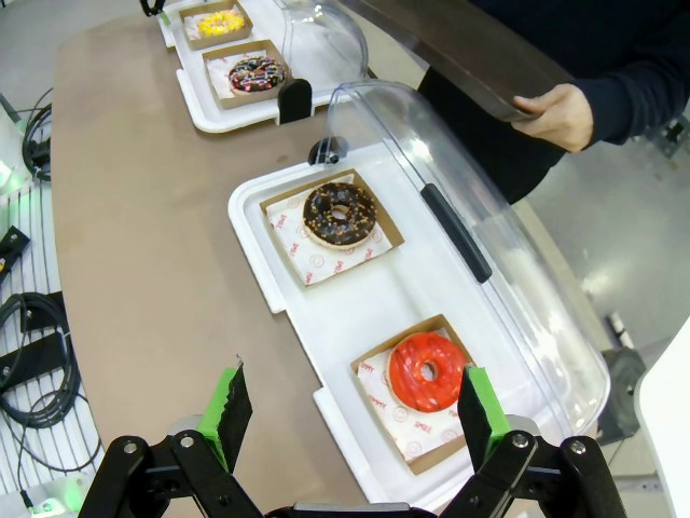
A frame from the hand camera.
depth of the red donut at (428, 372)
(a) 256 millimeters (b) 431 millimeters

b

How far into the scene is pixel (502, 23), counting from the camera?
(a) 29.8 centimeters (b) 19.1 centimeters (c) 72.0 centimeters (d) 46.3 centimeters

d

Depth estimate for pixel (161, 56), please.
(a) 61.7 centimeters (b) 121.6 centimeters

a

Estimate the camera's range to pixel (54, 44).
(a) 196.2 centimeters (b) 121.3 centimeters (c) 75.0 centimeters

b

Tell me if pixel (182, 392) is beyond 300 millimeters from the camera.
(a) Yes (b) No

a

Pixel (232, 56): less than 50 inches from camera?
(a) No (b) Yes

b

